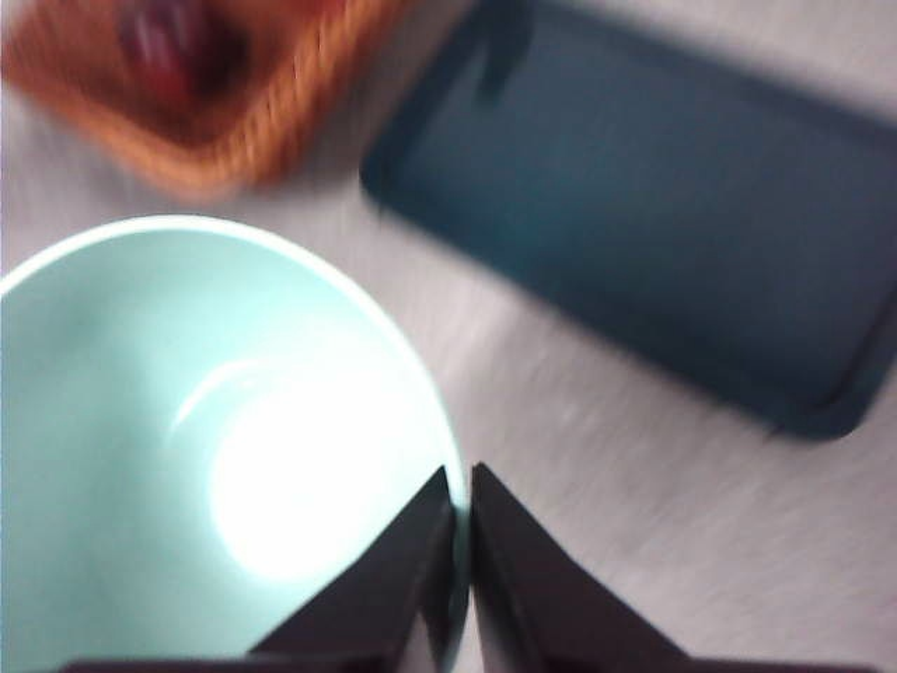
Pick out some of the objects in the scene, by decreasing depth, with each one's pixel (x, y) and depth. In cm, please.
orange wicker basket: [65, 55], 36.0 cm
dark red fruit: [182, 52], 33.2 cm
dark blue tray: [729, 227], 29.2 cm

